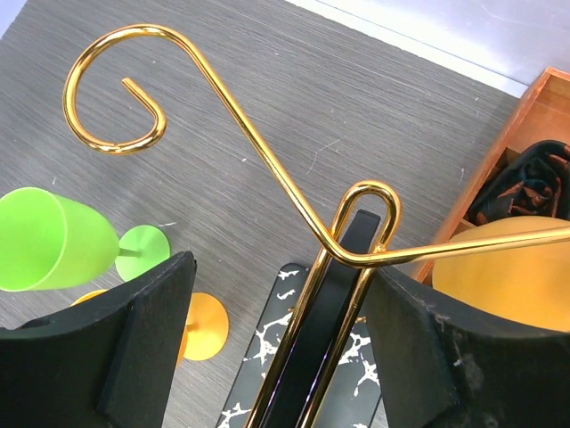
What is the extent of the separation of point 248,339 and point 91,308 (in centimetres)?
32.0

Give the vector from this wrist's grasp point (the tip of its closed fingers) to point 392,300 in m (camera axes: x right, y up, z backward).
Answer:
(0.036, -0.007, 0.043)

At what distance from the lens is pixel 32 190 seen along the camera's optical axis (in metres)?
0.283

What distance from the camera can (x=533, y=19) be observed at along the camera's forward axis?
32.1 cm

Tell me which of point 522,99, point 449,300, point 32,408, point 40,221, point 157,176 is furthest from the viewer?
point 157,176

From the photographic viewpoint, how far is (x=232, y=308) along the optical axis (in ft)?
1.296

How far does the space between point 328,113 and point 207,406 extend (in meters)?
0.358

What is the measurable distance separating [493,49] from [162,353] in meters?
0.436

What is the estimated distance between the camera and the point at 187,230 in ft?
1.390

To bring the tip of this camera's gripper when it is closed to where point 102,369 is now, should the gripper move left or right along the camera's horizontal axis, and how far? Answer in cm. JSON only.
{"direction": "left", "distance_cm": 3.6}

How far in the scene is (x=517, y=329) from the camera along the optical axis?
0.223 ft

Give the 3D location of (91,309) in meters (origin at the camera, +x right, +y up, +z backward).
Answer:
(-0.046, -0.022, -0.085)

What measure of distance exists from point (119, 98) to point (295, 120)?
0.251 metres

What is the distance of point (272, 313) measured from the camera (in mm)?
366

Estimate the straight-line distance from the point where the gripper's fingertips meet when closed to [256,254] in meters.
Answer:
0.255

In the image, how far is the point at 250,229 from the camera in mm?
408

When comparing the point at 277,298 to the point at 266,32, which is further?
the point at 266,32

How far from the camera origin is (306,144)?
41.4cm

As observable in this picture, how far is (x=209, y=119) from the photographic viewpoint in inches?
17.54

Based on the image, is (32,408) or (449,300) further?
(449,300)

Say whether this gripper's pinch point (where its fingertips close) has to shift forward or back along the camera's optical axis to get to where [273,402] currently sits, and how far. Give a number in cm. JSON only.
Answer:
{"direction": "back", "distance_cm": 3.2}

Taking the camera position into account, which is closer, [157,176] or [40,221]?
[40,221]

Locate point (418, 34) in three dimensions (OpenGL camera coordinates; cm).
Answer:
(16.2, 21.6, -40.8)

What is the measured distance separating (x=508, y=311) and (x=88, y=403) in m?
0.191

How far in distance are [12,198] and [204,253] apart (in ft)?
0.632

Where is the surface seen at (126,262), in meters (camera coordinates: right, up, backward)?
(-0.189, -0.055, -0.427)

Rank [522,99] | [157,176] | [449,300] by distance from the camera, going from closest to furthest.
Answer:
[449,300]
[522,99]
[157,176]
